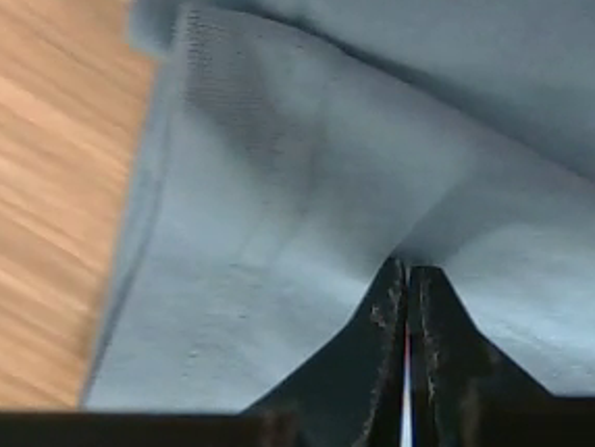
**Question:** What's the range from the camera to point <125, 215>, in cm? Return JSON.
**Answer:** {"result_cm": 16.7}

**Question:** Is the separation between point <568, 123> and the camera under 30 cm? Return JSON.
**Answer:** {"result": true}

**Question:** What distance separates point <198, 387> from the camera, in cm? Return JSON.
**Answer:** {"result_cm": 19.8}

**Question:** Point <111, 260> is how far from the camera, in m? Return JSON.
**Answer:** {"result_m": 0.179}

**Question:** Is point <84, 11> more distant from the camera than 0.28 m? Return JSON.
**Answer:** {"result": false}

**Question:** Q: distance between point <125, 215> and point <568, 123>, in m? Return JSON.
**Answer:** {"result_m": 0.089}

